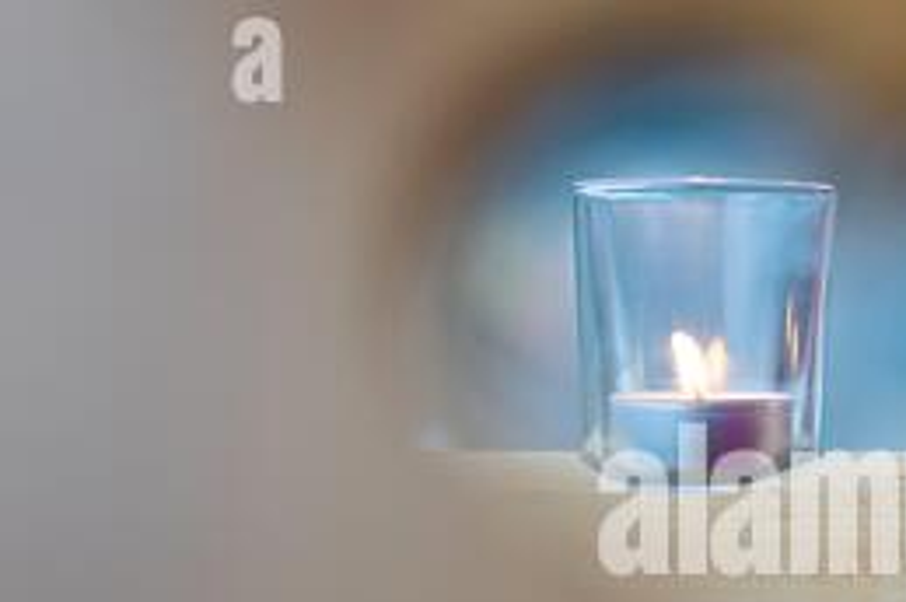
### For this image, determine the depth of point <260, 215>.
614 millimeters

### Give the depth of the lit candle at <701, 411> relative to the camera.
567 millimeters

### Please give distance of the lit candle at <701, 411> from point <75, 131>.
161 millimeters

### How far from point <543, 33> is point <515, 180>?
34 millimeters

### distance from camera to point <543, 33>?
615 millimeters

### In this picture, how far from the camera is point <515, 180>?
622 millimeters

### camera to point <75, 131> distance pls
609 millimeters

